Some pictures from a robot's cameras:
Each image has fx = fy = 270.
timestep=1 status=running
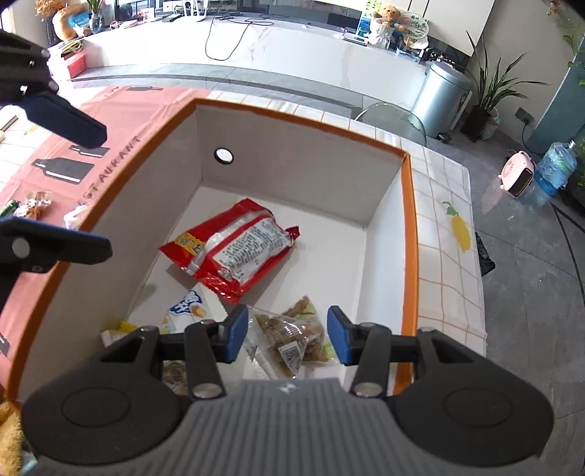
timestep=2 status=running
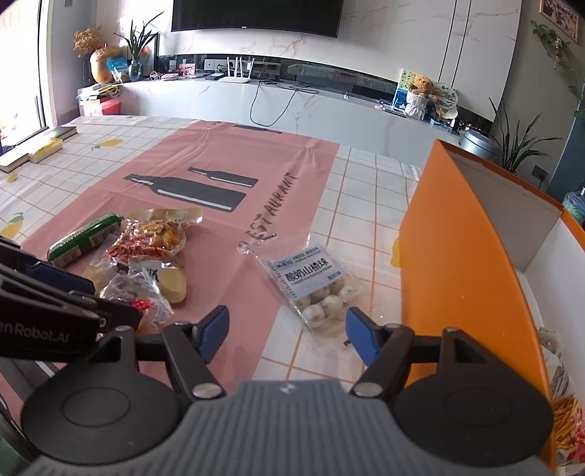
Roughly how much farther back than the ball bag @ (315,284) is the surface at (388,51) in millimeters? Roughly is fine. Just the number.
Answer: 1126
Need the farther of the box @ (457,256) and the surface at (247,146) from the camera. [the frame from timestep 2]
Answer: surface at (247,146)
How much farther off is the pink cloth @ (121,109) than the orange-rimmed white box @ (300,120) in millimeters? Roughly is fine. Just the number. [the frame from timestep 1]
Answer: 173
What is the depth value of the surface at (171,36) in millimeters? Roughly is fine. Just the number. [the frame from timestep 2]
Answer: 1507
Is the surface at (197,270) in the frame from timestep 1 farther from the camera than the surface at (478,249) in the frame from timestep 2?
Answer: yes
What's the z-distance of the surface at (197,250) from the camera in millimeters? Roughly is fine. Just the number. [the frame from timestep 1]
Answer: 225
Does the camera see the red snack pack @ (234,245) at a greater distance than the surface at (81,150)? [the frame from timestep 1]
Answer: no
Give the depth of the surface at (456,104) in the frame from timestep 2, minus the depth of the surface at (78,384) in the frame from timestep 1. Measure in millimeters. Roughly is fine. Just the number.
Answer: 1308
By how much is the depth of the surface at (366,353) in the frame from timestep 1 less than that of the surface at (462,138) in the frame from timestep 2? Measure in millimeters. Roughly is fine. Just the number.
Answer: 1178
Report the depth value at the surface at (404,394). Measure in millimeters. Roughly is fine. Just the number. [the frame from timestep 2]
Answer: 52
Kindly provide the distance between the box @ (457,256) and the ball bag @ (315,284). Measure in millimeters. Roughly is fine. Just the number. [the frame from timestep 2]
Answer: 105
